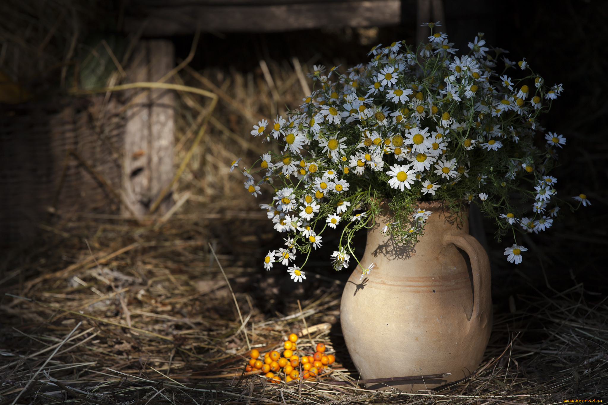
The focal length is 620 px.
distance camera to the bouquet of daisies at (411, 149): 68.7 cm.
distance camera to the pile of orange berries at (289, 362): 85.3 cm.
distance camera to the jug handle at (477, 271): 71.8 cm.
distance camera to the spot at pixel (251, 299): 109.9 cm.
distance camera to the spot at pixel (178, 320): 102.1 cm.
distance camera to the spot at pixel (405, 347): 73.2 cm.
